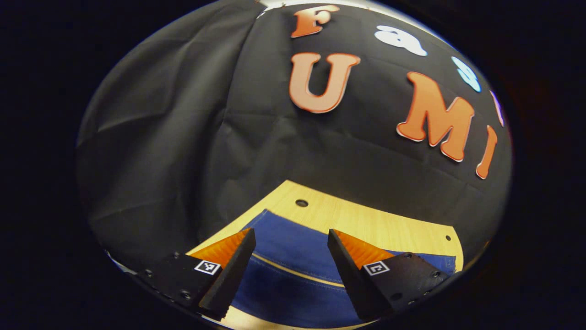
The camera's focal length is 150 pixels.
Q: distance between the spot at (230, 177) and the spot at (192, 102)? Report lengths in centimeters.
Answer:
They're about 51.4 centimeters apart.
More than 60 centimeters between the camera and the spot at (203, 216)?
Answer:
Yes
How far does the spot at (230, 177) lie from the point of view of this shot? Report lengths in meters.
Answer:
0.802 meters.
